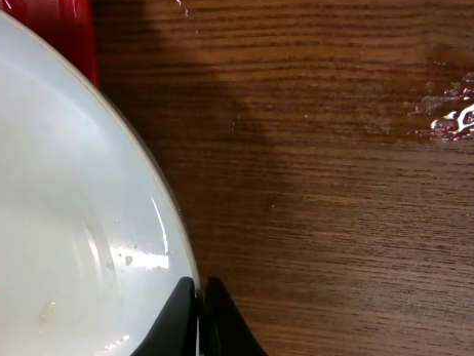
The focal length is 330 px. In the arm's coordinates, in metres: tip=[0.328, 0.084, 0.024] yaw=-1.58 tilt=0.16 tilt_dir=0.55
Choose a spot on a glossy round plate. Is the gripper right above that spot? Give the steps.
Glossy round plate: pixel (33, 252)
Spot straight below the gripper: (207, 235)
Error right in the image ≈ -0.060 m
Error up in the image ≈ -0.002 m
Image right, in the arm's axes = (cos(yaw), sin(yaw)) = (cos(-1.58), sin(-1.58)) = (-0.009, -1.000)
Image up, in the arm's axes = (-sin(yaw), cos(yaw)) = (1.000, -0.009)
Move = error right * image right + error up * image up = -0.060 * (-0.009, -1.000) + (-0.002) * (1.000, -0.009) = (-0.001, 0.060) m
Goal = tip + move = (0.328, 0.084) + (-0.001, 0.060) = (0.327, 0.144) m
Length of the move = sqrt((-0.001)^2 + 0.060^2) = 0.060 m
Lined up (within 0.02 m)? 0.060 >= 0.02, so no
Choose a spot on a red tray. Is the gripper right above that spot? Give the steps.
Red tray: pixel (51, 8)
Spot straight below the gripper: (207, 235)
Error right in the image ≈ -0.050 m
Error up in the image ≈ 0.079 m
Image right, in the arm's axes = (cos(yaw), sin(yaw)) = (cos(-1.58), sin(-1.58)) = (-0.009, -1.000)
Image up, in the arm's axes = (-sin(yaw), cos(yaw)) = (1.000, -0.009)
Move = error right * image right + error up * image up = -0.050 * (-0.009, -1.000) + 0.079 * (1.000, -0.009) = (0.079, 0.049) m
Goal = tip + move = (0.328, 0.084) + (0.079, 0.049) = (0.407, 0.133) m
Length of the move = sqrt(0.079^2 + 0.049^2) = 0.093 m
Lined up (within 0.02 m)? 0.093 >= 0.02, so no
